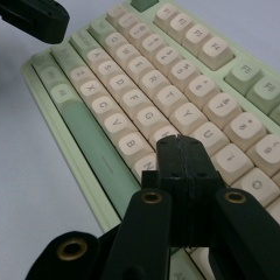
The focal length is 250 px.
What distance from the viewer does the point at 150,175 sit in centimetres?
8.3

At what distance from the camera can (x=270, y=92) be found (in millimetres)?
141

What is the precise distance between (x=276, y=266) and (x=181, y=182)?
32 millimetres

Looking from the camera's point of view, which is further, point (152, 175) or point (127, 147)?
point (127, 147)

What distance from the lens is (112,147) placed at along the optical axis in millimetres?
156

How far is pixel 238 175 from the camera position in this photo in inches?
5.02

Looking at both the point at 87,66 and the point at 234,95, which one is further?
the point at 87,66

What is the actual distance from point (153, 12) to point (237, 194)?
0.20m

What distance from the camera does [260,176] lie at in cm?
12.4

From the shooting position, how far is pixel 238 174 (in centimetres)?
12.8

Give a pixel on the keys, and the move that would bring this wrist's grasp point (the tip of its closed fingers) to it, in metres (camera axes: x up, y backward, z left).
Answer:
[188, 70], offset (0.052, -0.054, -0.017)

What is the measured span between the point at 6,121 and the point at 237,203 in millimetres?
213

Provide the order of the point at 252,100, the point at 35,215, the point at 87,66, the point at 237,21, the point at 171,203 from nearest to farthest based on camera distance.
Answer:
the point at 171,203 < the point at 252,100 < the point at 35,215 < the point at 87,66 < the point at 237,21

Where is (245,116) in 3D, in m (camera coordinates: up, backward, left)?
(0.013, -0.139, -0.059)

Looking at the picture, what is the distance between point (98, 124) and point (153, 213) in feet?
0.38

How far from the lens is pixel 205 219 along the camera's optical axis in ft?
0.24

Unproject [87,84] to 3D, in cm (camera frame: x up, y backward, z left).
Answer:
(4.0, -18.4, 3.8)

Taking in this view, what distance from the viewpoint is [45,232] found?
16.4 centimetres
